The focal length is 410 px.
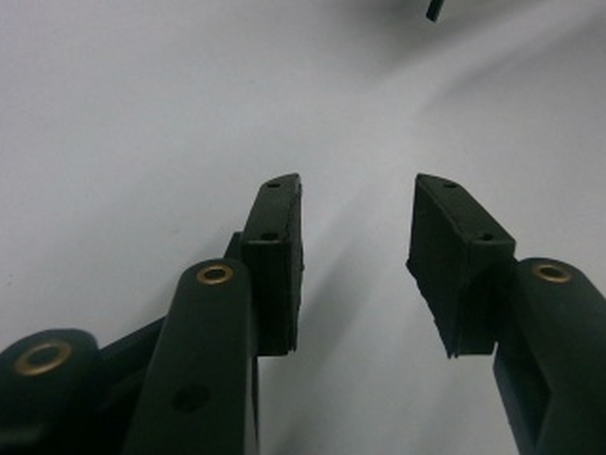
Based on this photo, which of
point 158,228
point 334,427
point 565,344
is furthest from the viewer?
point 158,228

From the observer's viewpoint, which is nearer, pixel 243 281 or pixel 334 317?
pixel 243 281

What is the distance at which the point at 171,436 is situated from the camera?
0.151ft

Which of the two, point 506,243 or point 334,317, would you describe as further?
point 334,317

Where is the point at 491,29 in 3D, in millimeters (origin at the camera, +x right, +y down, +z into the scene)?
(102, -107, 215)

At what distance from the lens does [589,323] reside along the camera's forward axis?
0.059 m

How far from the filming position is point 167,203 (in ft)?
0.453

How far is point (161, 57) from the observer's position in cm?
17.0

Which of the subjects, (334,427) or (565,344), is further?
(334,427)

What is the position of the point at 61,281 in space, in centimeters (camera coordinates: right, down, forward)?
(-6.8, 1.5, 12.1)

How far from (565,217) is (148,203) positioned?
0.158 m

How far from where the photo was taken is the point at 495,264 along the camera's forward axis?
0.244 ft

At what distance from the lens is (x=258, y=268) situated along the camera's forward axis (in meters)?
0.079

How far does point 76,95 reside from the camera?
0.155 metres

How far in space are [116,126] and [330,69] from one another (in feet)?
0.298

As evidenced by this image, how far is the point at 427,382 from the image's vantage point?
0.120m

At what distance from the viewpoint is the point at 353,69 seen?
7.21 inches

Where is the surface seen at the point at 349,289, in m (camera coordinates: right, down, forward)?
(0.015, 0.020, 0.132)

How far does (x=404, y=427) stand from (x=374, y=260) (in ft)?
0.169

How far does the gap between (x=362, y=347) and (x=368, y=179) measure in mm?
63

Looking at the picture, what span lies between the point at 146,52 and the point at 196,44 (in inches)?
0.79

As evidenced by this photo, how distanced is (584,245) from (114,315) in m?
0.168

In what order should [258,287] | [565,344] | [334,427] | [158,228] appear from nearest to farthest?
[565,344] < [258,287] < [334,427] < [158,228]
